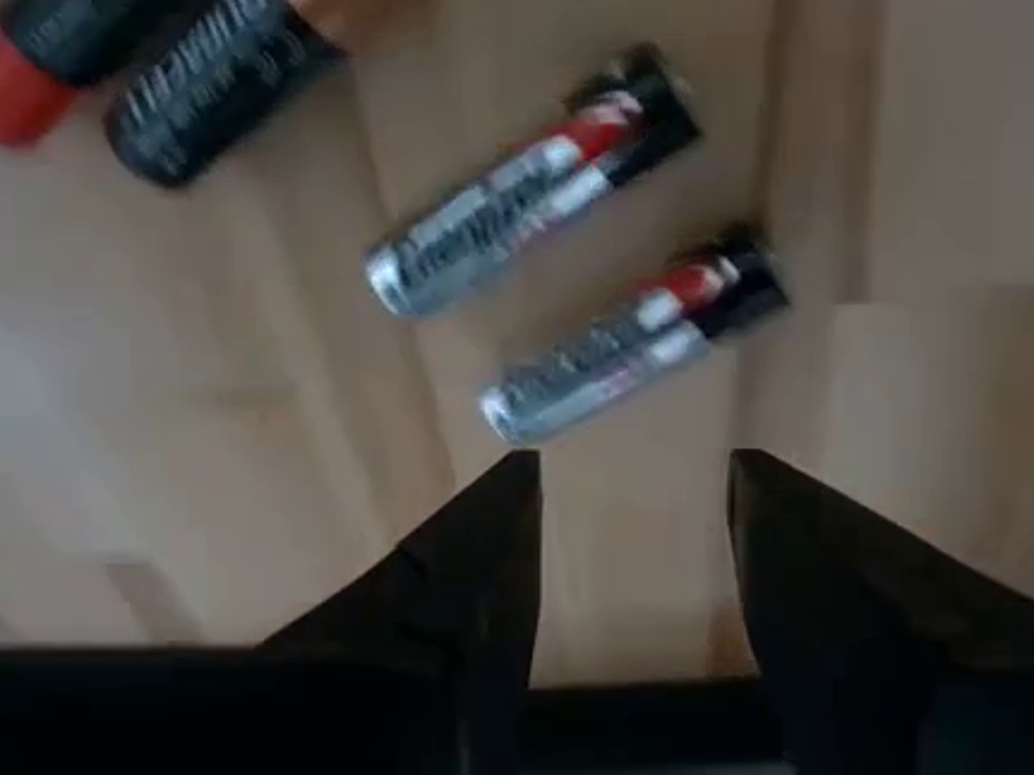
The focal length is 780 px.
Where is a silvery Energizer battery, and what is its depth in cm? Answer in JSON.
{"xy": [629, 128], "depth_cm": 10.1}
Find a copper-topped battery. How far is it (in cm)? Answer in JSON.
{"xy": [298, 10], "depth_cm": 9.4}
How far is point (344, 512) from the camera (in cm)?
16.1
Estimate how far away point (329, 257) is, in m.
0.13
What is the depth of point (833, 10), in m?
0.10
